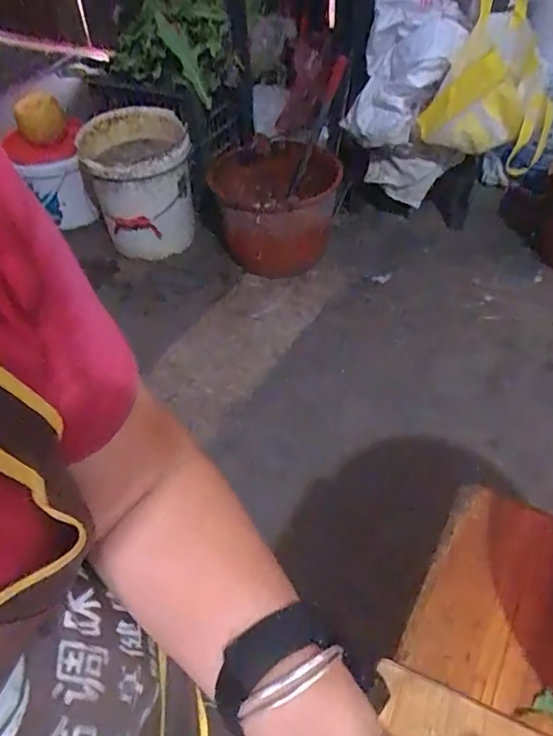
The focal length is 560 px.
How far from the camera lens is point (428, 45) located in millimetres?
1128

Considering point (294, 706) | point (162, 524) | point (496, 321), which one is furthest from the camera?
point (496, 321)

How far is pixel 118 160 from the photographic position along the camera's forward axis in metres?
1.315

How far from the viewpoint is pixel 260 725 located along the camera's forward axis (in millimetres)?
269

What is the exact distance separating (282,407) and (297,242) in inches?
16.99

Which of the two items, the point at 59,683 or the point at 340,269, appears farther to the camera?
the point at 340,269

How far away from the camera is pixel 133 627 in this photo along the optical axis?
33.7 centimetres

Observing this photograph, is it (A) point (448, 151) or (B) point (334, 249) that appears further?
(B) point (334, 249)

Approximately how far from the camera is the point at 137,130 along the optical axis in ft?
4.688

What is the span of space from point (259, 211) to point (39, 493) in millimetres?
1232

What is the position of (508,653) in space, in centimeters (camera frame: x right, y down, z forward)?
(16.7, 20.5, 40.1)

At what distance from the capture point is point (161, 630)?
1.025 ft

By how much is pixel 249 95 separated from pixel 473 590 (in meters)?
1.328

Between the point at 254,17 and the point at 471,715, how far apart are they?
1426 mm

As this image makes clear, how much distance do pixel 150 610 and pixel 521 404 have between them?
102.9 cm

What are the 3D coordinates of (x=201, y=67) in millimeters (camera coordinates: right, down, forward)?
(-184, -742, 1377)

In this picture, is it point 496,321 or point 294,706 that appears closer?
point 294,706

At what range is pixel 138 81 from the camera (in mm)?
1428

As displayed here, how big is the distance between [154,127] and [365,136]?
1.748ft

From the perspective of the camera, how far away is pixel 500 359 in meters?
1.256

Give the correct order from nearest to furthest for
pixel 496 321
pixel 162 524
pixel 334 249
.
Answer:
pixel 162 524
pixel 496 321
pixel 334 249

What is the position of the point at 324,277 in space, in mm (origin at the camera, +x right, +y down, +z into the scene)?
(123, -231, 1420)

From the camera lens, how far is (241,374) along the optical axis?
127.2 cm
